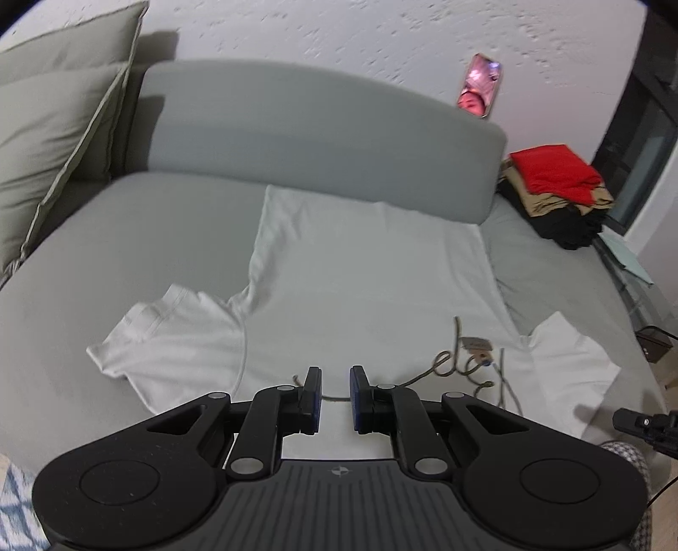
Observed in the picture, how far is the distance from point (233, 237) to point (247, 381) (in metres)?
0.251

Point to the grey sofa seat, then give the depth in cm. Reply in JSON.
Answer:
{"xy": [127, 237], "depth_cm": 40.4}

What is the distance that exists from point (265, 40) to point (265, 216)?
475 mm

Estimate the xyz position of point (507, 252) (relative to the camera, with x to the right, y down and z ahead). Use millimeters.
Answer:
(335, -93, 573)

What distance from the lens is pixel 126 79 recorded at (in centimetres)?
45.3

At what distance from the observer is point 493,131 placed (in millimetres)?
585

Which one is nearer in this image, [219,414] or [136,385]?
[219,414]

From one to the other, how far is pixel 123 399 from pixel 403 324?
0.332m

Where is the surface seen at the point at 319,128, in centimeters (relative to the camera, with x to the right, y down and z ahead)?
(-4.7, -34.4, 57.3)

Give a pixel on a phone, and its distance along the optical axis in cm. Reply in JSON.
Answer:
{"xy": [481, 85], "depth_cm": 57.7}

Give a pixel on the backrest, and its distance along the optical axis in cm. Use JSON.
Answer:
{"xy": [318, 136], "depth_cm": 57.9}

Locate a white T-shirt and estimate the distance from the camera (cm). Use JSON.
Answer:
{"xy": [360, 271], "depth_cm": 45.7}

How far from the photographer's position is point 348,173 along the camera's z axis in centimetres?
61.3

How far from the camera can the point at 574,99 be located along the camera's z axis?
551mm

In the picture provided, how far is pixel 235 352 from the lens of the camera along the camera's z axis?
0.307 meters

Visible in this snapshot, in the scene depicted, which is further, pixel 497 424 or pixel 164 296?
pixel 164 296

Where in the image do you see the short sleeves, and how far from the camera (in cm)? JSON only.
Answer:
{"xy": [170, 335], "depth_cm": 30.1}

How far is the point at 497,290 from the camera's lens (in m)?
0.519

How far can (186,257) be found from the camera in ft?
1.318

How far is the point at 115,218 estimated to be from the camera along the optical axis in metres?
0.432

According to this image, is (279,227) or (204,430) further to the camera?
(279,227)

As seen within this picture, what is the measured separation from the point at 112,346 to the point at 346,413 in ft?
0.846
